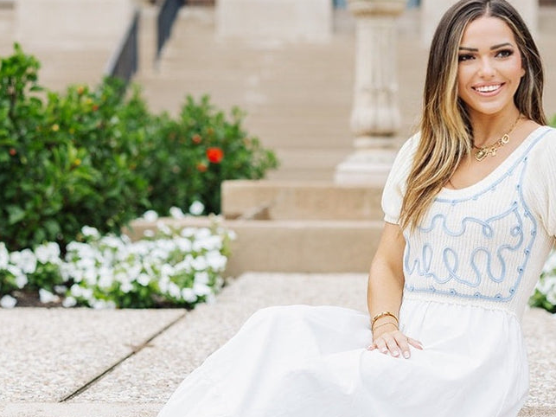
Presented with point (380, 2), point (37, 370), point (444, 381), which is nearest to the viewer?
point (444, 381)

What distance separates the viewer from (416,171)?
3047 mm

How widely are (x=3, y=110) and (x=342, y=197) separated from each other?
2.97 metres

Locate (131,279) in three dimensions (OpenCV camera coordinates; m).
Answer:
(-0.78, 0.38, 6.20)

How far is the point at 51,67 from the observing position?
14.9m

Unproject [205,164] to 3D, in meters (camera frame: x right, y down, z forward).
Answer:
(-0.58, -0.35, 9.26)

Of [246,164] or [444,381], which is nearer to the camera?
[444,381]

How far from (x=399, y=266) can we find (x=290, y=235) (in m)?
4.40

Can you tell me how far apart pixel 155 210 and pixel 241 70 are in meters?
6.35

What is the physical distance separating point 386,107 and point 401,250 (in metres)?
6.15

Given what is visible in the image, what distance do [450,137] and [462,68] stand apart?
182mm

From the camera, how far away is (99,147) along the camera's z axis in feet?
23.7

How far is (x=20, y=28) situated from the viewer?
16.2m

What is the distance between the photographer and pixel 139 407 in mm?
3497

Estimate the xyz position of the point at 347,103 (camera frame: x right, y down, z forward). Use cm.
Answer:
(83, -126, 1378)

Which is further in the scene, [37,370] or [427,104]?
[37,370]

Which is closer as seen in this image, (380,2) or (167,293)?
(167,293)

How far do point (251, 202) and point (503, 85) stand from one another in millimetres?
5769

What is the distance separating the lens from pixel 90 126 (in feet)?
23.3

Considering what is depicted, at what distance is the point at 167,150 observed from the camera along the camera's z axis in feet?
29.6

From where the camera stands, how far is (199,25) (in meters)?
17.0

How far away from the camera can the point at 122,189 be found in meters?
6.98

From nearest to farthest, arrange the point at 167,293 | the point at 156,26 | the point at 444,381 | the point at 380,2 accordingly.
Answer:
the point at 444,381 → the point at 167,293 → the point at 380,2 → the point at 156,26
